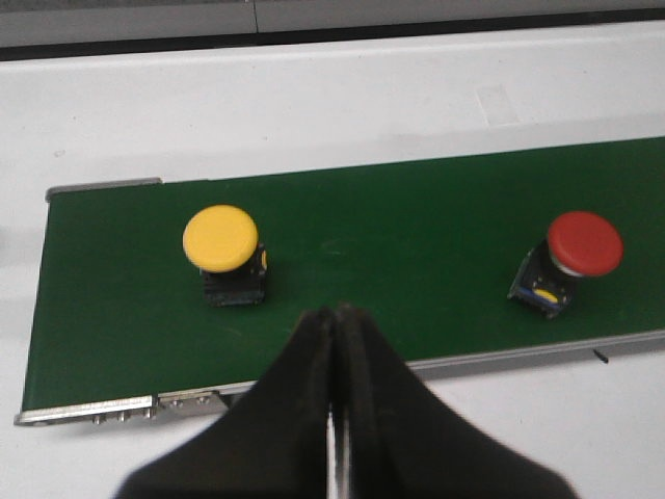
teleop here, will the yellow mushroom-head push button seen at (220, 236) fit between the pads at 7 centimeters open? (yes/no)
Yes.
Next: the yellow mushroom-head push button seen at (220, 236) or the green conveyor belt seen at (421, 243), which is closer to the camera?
yellow mushroom-head push button
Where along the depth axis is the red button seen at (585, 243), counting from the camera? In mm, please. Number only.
282
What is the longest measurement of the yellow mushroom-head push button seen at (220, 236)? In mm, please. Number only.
66
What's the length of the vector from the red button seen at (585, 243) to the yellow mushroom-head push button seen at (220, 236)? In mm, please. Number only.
202
